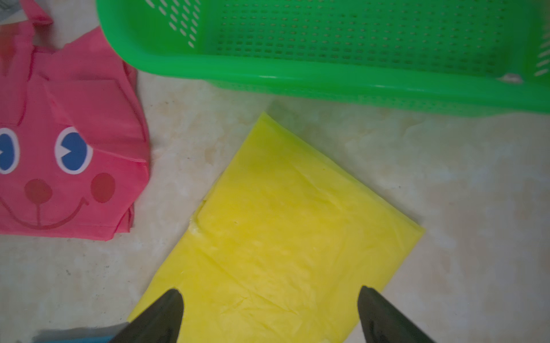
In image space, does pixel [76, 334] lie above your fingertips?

No.

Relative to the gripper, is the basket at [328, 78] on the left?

no

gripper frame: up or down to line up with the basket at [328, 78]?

You'd move up.

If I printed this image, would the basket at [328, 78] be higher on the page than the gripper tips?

Yes.

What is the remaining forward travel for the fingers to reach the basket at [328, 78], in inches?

Estimated 2.7in.

